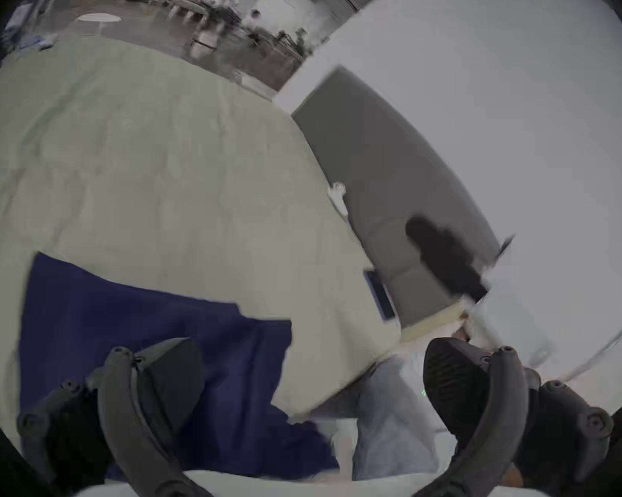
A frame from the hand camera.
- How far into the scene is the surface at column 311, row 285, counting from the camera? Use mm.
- 456 mm
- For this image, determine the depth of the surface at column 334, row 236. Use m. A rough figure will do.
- 0.65 m
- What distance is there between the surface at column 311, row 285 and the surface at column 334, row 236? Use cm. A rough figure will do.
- 24 cm
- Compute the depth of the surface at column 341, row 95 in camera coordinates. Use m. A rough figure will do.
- 0.82 m
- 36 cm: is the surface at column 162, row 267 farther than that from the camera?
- no
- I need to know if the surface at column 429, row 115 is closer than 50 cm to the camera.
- no
